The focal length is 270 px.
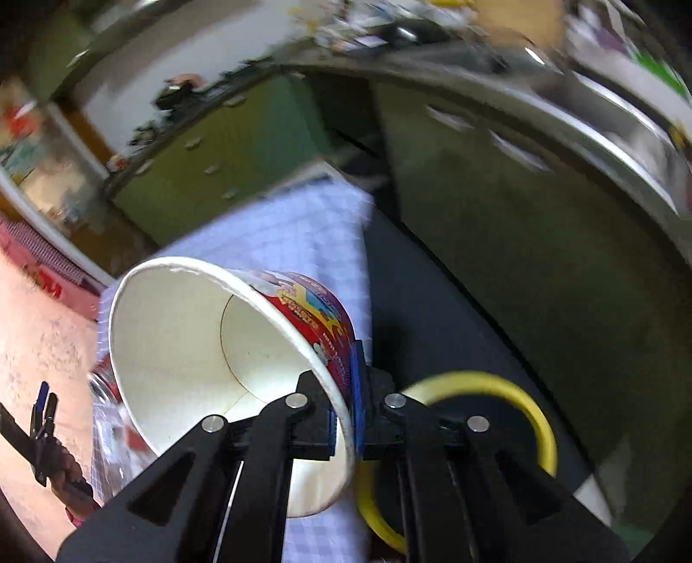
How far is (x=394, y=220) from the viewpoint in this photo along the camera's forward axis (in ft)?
4.125

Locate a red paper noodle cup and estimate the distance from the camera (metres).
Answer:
[203,359], 0.149 metres

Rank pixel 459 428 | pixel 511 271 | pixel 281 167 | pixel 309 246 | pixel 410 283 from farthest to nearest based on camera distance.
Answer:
1. pixel 281 167
2. pixel 410 283
3. pixel 511 271
4. pixel 309 246
5. pixel 459 428

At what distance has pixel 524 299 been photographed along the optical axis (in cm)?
58.4

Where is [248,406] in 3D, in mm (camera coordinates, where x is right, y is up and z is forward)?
(-63, -82, 157)

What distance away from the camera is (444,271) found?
104.2cm

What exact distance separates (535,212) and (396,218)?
880 millimetres

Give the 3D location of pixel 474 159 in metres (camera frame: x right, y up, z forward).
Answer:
(0.286, 0.268, 0.480)

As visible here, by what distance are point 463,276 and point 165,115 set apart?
204.2 cm

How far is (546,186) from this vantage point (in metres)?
0.338

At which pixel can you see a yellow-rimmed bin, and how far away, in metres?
(543, 427), 0.202 metres

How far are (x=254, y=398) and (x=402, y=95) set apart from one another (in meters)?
0.705

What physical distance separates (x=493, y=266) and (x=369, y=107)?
0.622m

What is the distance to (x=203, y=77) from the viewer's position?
3.912 feet

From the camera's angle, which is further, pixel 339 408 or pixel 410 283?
pixel 410 283

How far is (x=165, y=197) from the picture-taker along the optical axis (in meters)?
1.295

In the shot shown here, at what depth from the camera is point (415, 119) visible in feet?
1.869

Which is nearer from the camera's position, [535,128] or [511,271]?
[535,128]

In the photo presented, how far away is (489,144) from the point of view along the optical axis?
40.9 cm
